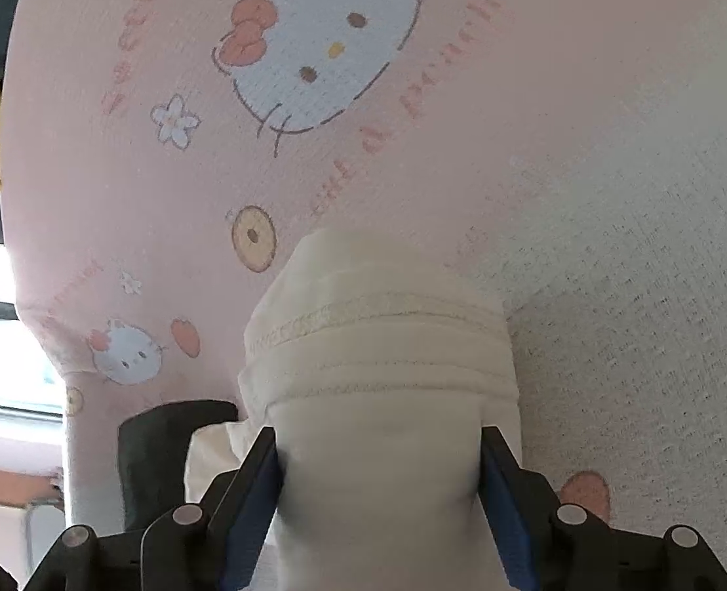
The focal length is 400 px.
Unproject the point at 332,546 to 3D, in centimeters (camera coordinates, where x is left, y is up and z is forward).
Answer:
(0.9, -6.9, 9.6)

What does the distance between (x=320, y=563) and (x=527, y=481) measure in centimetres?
6.1

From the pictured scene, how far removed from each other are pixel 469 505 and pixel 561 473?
0.250 ft

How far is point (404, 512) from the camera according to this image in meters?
0.097

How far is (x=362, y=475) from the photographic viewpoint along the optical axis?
0.100 m

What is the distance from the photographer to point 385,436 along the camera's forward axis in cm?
10.3

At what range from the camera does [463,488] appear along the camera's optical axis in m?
0.100

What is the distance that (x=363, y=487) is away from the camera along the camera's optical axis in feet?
0.324

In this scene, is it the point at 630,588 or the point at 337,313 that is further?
the point at 337,313

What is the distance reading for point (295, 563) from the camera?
0.320 ft

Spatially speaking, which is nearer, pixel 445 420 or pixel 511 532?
pixel 511 532

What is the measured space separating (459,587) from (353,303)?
0.093 metres

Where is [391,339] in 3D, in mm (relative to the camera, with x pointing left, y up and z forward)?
(-8, -12, 113)

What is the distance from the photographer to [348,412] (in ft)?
0.349

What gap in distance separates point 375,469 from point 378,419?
0.014m

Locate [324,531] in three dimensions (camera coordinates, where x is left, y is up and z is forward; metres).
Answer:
(0.011, -0.065, 0.098)

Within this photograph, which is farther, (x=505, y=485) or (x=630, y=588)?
(x=505, y=485)

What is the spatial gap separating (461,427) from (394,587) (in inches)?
2.04

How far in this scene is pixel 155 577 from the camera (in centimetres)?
5.2

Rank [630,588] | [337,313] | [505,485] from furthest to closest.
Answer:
[337,313] > [505,485] > [630,588]

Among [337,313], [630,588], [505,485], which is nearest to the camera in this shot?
[630,588]

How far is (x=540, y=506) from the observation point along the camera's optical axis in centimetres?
7.5

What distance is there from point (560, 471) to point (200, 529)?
0.147m
